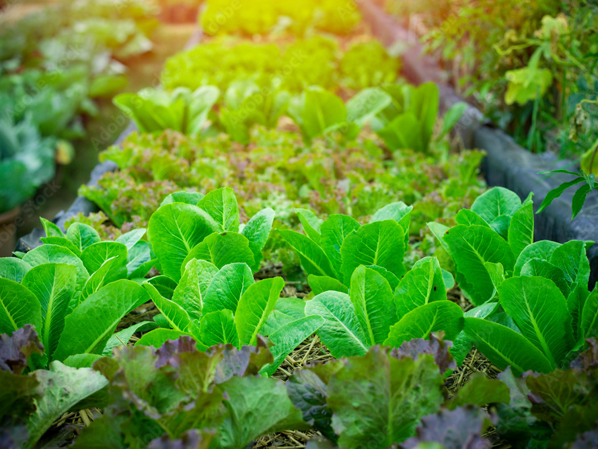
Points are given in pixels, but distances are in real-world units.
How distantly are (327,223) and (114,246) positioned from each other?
0.54 meters

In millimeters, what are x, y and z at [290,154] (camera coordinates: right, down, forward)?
(-35, -308, 2136)

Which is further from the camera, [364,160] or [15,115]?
[15,115]

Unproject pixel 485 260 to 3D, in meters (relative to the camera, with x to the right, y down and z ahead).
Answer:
(0.47, 0.09, 1.21)

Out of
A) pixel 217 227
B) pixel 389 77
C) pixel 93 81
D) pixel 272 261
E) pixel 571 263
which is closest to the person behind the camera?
pixel 571 263

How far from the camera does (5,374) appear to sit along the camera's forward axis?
2.73ft

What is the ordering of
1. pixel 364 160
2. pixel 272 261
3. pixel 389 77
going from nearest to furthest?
pixel 272 261 → pixel 364 160 → pixel 389 77

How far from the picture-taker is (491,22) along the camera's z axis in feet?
7.73

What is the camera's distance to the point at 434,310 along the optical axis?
3.15ft

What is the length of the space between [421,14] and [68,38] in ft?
14.7

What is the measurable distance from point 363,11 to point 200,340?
6892 mm

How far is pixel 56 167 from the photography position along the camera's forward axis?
4.51m

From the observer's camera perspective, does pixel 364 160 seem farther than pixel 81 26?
No

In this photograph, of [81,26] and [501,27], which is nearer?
[501,27]

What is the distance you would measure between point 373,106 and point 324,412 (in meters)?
1.81

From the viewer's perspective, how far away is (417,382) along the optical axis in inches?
32.5

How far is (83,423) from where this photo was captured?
102cm

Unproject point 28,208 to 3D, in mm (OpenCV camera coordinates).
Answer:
(-2112, -126, 3824)

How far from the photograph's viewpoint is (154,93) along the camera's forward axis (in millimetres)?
2563

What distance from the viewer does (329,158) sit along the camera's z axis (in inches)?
80.5

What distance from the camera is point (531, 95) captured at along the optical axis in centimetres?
204

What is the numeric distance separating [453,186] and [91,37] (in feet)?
18.7

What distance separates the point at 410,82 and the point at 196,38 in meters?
2.59
